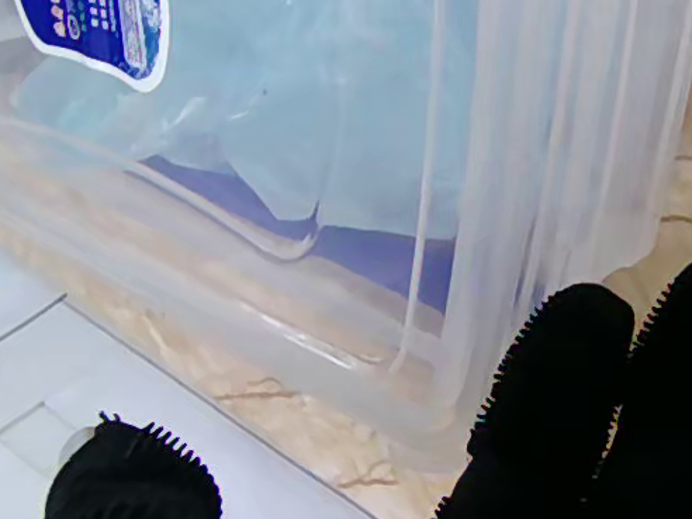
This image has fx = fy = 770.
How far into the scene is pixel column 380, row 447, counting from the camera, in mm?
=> About 336 mm.
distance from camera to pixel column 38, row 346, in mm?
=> About 464 mm.
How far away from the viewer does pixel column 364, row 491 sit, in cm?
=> About 36.2 cm.
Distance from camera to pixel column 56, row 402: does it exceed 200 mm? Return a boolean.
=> True
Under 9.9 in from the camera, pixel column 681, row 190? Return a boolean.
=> True
